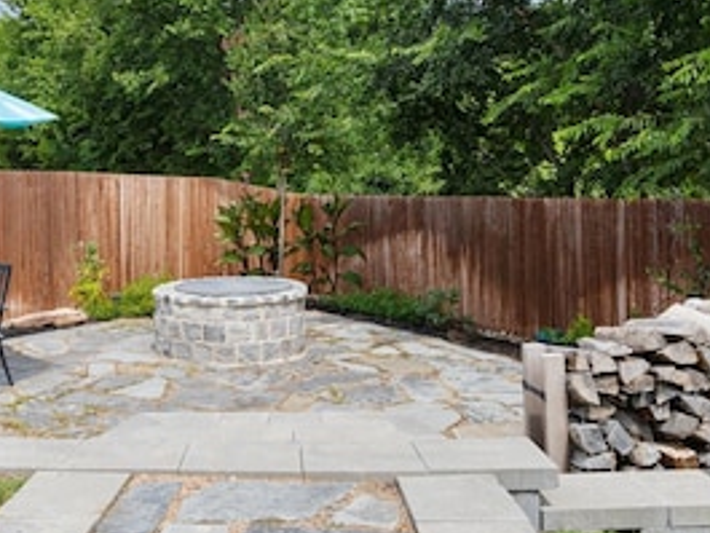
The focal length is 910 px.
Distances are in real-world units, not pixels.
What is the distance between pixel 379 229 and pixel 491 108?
8.50 feet

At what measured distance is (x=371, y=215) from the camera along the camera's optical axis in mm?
12162

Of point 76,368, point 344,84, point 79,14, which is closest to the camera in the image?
point 76,368

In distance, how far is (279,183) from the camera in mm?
14552

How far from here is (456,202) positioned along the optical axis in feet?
35.0

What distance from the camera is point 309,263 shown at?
42.3ft

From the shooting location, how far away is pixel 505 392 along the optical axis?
23.3 ft

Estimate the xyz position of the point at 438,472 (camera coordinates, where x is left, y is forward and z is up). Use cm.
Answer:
(-35, 429, -92)

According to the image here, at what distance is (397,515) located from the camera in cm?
385

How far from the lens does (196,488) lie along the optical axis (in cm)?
407

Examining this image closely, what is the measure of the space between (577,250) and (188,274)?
605 centimetres

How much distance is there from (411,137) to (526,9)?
92.7 inches

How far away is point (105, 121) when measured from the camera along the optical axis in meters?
21.5

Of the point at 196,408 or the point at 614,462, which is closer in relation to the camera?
the point at 614,462

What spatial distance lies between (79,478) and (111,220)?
785 centimetres

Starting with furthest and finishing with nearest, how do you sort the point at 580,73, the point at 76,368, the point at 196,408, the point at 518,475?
the point at 580,73, the point at 76,368, the point at 196,408, the point at 518,475

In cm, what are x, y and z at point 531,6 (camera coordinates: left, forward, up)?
(-192, 1022, 290)

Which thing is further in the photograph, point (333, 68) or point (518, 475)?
point (333, 68)

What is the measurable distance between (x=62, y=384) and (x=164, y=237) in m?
5.83

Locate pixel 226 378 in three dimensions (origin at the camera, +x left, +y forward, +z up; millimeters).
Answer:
(1063, 7387, -899)

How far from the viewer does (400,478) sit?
13.9 ft

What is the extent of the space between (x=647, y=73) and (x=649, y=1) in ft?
2.14

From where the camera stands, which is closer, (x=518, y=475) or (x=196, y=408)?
(x=518, y=475)
